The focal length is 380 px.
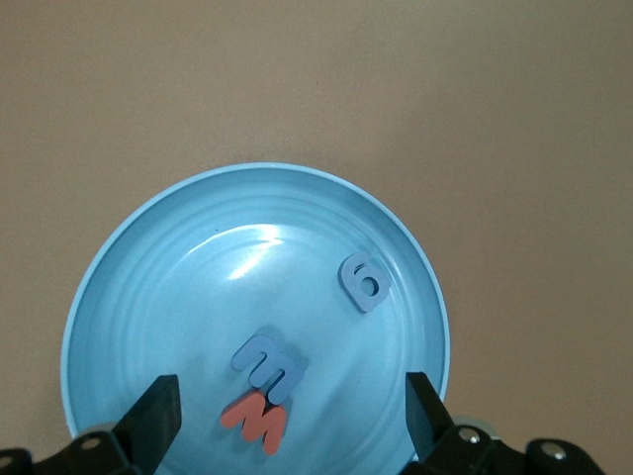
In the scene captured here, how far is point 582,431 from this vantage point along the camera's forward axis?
0.258m

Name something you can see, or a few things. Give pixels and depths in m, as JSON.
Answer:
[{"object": "red letter", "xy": [255, 423], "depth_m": 0.205}, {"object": "smaller blue letter", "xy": [365, 282], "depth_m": 0.231}]

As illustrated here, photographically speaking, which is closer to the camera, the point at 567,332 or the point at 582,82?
the point at 567,332

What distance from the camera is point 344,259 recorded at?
231 mm

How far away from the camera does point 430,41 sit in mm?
263

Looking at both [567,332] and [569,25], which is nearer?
[567,332]

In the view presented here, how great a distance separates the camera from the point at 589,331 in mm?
266

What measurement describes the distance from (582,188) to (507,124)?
0.241ft

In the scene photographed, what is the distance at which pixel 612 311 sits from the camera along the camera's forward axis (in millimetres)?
272

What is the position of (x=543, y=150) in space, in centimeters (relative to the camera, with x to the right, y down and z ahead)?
(16.2, -6.3, 27.3)

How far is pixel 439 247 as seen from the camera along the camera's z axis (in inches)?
9.83

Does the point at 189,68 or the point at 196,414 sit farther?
the point at 189,68

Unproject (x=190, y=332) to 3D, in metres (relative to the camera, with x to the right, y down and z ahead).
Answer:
(-0.071, 0.052, 0.211)

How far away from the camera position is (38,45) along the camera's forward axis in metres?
0.213

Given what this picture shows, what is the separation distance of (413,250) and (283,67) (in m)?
0.139

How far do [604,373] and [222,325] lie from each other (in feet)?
0.865

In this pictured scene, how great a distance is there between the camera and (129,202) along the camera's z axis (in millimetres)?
215

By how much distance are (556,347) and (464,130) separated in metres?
0.162
